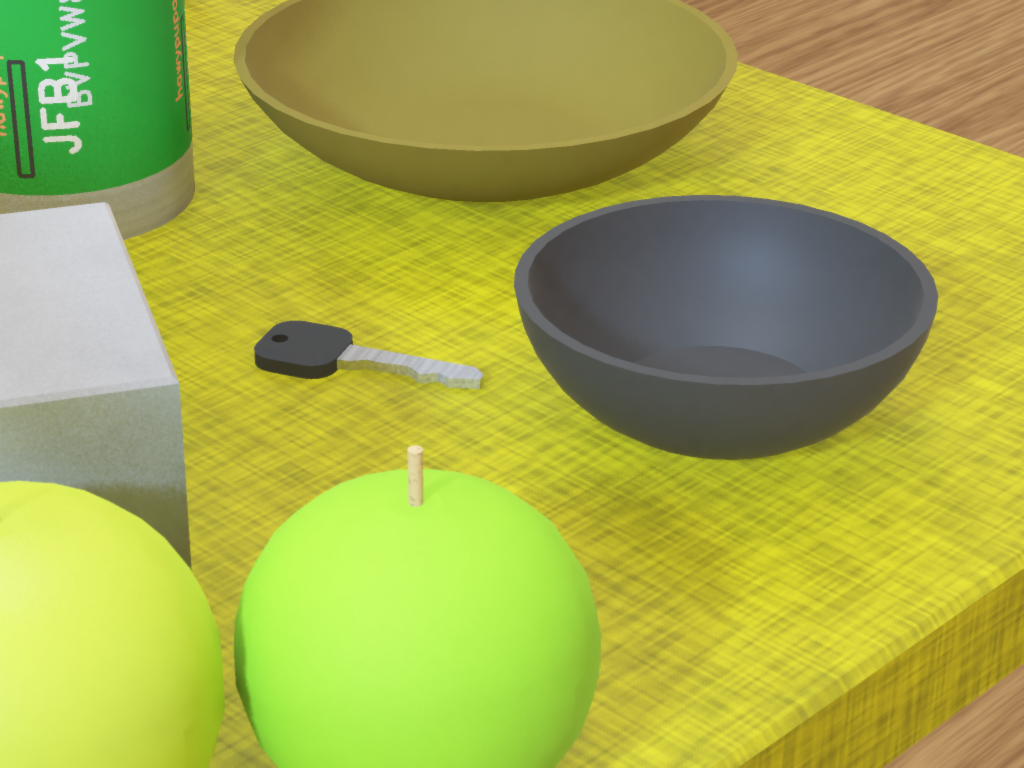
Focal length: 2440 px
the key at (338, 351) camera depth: 559mm.
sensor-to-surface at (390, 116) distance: 679mm.
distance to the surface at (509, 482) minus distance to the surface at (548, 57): -185mm.
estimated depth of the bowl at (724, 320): 565mm.
